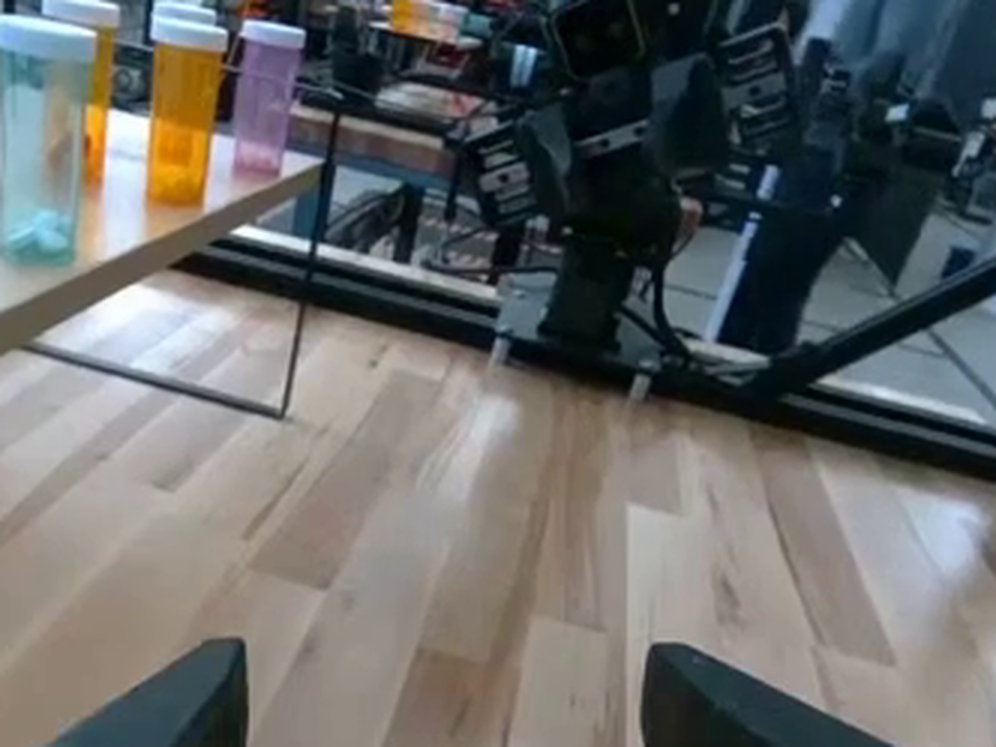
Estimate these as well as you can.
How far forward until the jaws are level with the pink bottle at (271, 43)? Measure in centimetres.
39.5

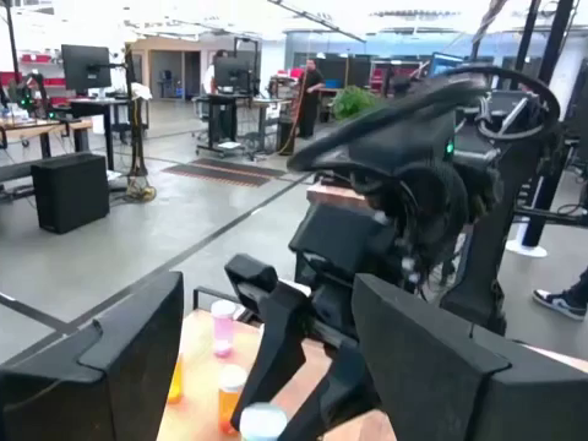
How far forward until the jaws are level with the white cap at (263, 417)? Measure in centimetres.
7.6

